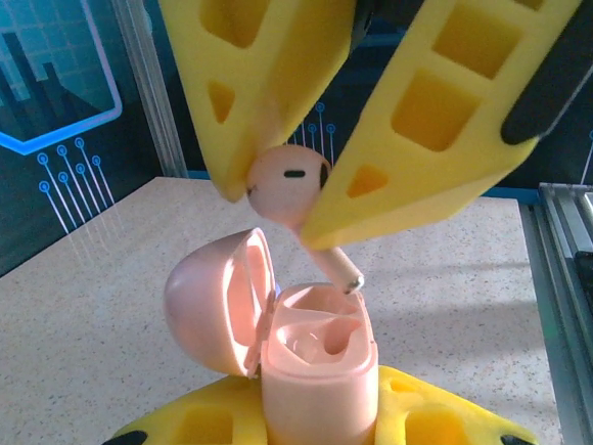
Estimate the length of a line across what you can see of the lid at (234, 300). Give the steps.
Actual size ≈ 1.9 cm
Edge pixels: (165, 295), (272, 303)
Size in pixels = √((272 − 165)² + (303 − 295)²) = 107 px
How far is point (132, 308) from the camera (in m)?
0.484
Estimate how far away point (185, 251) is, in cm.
58.6
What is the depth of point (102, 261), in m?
0.580
